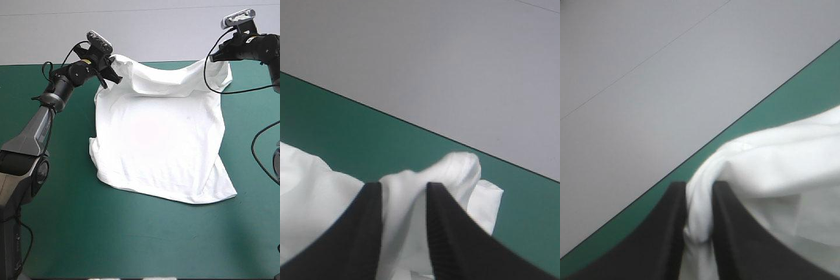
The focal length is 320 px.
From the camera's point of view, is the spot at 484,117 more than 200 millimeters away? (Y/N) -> Y.
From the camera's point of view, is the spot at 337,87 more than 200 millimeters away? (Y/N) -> Y.
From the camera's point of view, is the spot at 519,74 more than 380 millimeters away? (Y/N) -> Y.
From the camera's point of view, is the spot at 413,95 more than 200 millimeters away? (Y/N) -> Y.
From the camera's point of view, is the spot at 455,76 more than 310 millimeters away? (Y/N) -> Y.
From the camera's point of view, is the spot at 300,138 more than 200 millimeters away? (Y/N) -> Y.
